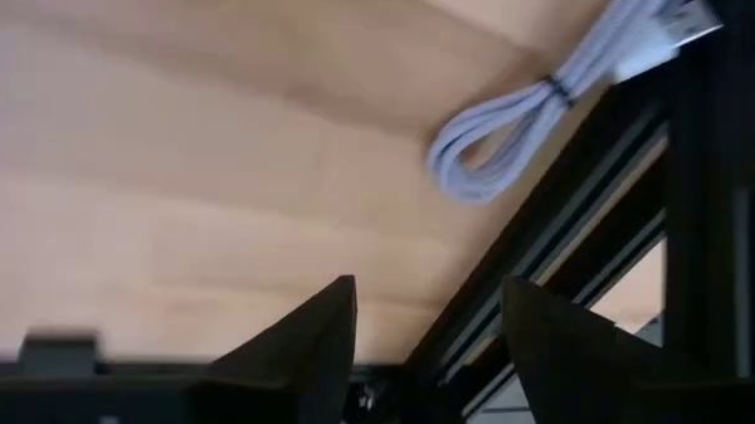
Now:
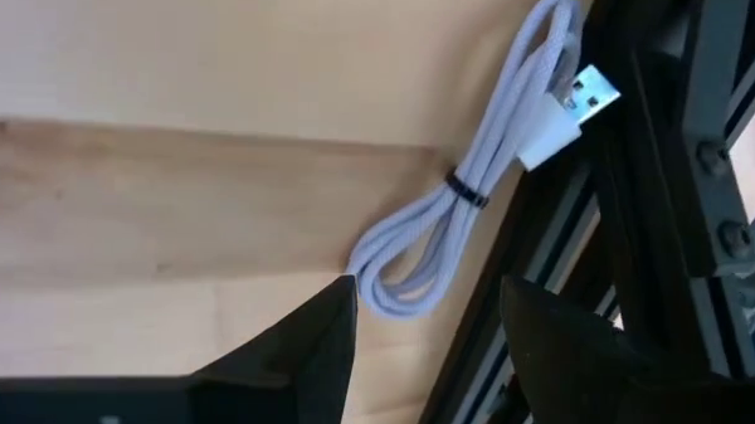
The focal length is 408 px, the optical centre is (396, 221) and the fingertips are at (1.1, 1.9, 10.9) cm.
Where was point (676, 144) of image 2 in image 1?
out of view
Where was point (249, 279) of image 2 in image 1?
[352, 127]
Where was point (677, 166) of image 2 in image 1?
[751, 95]
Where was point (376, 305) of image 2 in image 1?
[448, 183]
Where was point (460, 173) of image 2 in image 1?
[558, 75]
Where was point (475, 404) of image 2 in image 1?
[481, 326]
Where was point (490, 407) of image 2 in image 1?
[495, 328]
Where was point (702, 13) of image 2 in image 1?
out of view
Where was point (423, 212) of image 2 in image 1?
[514, 104]
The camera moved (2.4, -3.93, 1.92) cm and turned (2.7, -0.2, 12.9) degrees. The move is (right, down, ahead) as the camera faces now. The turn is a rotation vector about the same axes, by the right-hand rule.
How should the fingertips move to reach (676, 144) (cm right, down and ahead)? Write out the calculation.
Match in image 1: out of view, so can't triangulate
Depth by eye ≈ 9.6 cm
Right of the camera = (x - centre x) · depth / focal length = (676 - 396) · 9.6 / 408 = 6.6 cm
Down from the camera = (y - centre y) · depth / focal length = (144 - 221) · 9.6 / 408 = -1.8 cm
From the fingertips = (right, down, depth) - fingertips = (6.6, -1.8, 9.6) - (1.1, 1.9, 10.9) = (5.5, -3.7, -1.3) cm
Between the fingers? no
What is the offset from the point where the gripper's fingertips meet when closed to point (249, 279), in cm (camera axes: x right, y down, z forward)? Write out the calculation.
Match in image 1: (352, 127)
Lens distortion: small
With the camera's turn undone = (352, 127) rotated by (-2.7, 0.2, -12.9) degrees = (336, 159)
Shift in y = 159 - 279 = -120 px
Pixels from centre = 159 - 221 = -62 px
Depth = (focal length · move down - pixels from centre · move ahead) / shift = (408 · (-3.93) - (-62) · 1.92) / (-120) = (-1603.44 - (-119.04)) / (-120) = -1484.4 / (-120) = 12.4 cm
Right of the camera = (x - centre x) · depth / focal length = (249 - 396) · 12.4 / 408 = -4.5 cm
Down from the camera = (y - centre y) · depth / focal length = (279 - 221) · 12.4 / 408 = 1.8 cm
From the fingertips = (right, down, depth) - fingertips = (-4.5, 1.8, 12.4) - (1.1, 1.9, 10.9) = (-5.6, -0.1, 1.5) cm
Between the fingers? no
